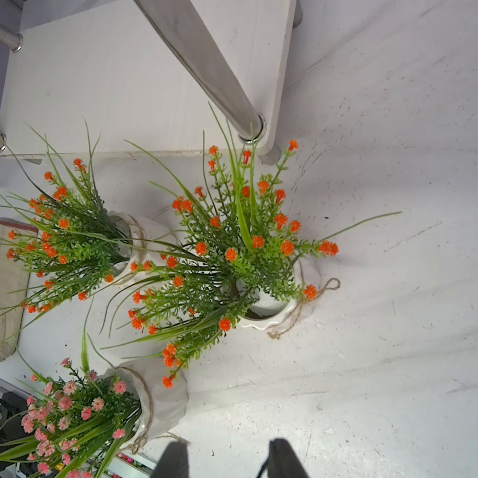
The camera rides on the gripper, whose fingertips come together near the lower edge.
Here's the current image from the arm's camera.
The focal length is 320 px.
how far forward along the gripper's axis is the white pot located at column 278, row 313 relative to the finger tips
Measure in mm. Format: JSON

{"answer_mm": 178}

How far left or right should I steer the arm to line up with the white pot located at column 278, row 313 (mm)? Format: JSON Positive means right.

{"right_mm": 46}

